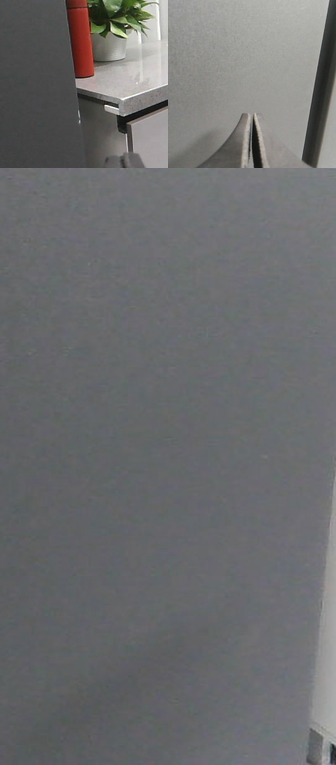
Please tell me the depth of the red bottle @ [79, 36] as seen from the camera. [meters] Digits only. -> 0.908
What is the distance between the camera and the potted plant @ [109, 11]? [meters] Digits only. -> 1.050
Estimate how far from the lens point [52, 158] is. [meters] Digits only. -> 0.537
Point [108, 146] vs point [39, 151]: is the first one nearer the camera? Write 1 for yes and 0 for no. -> 0
What's the distance to point [23, 64] from the camera position? [meters] Digits only. -> 0.488
